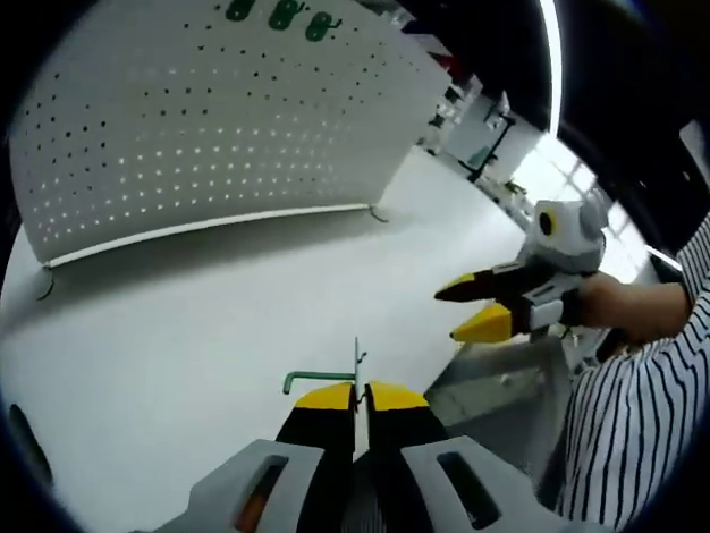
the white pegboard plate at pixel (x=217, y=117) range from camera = 0.21 m.
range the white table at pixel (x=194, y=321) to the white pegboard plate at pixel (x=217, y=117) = 0.24 m.
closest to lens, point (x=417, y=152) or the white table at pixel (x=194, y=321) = The white table at pixel (x=194, y=321).
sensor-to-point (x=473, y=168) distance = 1.78 m.
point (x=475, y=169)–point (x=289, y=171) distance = 1.95 m.
